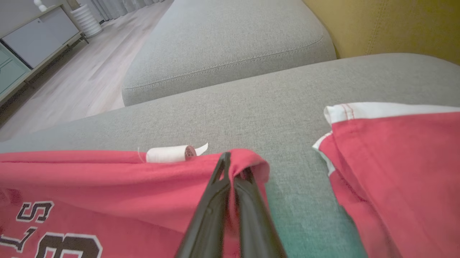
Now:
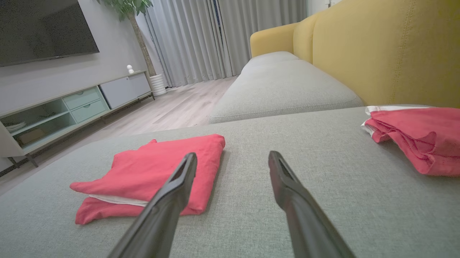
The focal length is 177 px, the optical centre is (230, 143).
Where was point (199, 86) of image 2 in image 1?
[141, 14]
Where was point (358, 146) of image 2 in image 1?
[301, 208]
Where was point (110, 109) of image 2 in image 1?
[32, 70]
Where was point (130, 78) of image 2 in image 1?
[43, 20]
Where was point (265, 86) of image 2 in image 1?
[197, 22]
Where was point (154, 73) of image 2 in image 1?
[77, 4]
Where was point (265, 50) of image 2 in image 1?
out of view
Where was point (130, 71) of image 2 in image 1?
[42, 9]
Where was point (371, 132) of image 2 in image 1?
[330, 164]
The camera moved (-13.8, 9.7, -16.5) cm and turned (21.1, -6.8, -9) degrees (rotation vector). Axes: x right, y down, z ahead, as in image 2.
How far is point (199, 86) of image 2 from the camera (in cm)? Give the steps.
Match in image 1: (141, 14)
Lens distortion: small
Without the rotation = (141, 14) rotated by (-21.1, 6.8, 9) degrees = (190, 91)
Shift in x = 190 - 199 = -9 px, too small to triangulate
Estimated depth ≈ 334.9 cm
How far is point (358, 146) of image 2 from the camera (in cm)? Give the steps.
Match in image 1: (301, 208)
Lens distortion: small
Without the rotation = (301, 208) rotated by (-21.1, 6.8, 9) degrees = (329, 324)
Shift in y = 324 - 146 = 178 px
Pixels from centre = 324 - 143 = 181 px
Depth = (focal length × move down - pixels from centre × move ahead) / shift = (177 × 9.7 - 181 × (-16.5)) / 178 = (1716.9 - (-2986.5)) / 178 = 4703.4 / 178 = 26.4 cm
